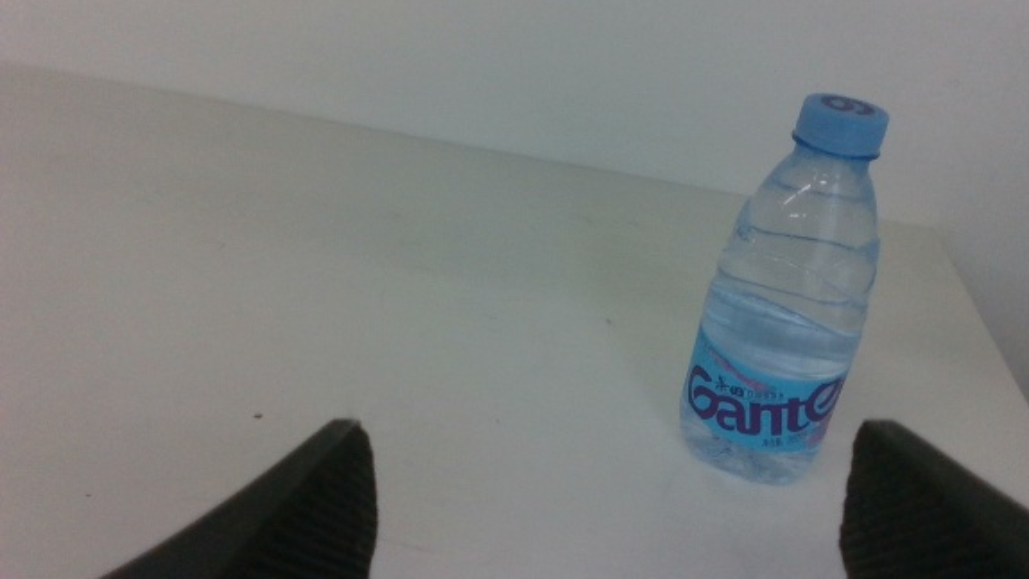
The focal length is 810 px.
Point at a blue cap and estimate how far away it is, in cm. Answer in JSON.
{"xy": [843, 124], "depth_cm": 29.0}
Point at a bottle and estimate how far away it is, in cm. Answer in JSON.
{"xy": [786, 300], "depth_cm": 31.6}
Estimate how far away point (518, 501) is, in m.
0.330
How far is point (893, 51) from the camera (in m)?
0.584
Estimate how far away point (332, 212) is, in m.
0.520
